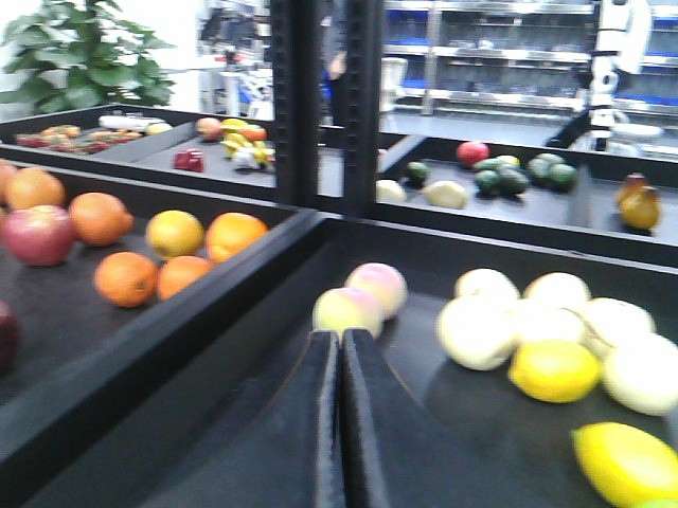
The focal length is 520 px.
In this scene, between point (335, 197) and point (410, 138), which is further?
point (410, 138)

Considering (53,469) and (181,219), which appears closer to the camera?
(53,469)

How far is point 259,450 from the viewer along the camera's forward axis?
7.1cm

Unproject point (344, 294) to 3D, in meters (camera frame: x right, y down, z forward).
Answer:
(0.012, 0.069, 0.629)

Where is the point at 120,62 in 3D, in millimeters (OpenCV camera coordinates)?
(-1081, -884, 2670)

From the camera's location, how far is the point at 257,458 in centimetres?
6.9

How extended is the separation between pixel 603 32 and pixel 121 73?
2.17 metres

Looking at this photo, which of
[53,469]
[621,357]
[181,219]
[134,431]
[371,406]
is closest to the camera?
[371,406]

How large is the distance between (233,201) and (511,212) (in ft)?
1.99

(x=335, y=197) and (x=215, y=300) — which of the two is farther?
(x=335, y=197)

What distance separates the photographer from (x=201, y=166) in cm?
133.5

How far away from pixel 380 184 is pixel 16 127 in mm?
1207

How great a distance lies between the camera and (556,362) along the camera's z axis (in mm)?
538

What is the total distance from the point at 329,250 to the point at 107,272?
0.34m

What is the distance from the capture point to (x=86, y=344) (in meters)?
0.62

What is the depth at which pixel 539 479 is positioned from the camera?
1.502 ft

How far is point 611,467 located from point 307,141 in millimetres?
678

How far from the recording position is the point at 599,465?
1.405 feet

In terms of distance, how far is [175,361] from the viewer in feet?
1.74

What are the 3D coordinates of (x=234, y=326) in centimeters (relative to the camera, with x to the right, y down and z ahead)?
(-11.9, 10.6, 62.5)

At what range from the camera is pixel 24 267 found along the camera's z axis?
2.665 ft

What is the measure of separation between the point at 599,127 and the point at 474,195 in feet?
4.00

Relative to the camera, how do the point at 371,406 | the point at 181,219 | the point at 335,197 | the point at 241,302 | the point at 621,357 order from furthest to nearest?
the point at 335,197
the point at 181,219
the point at 241,302
the point at 621,357
the point at 371,406
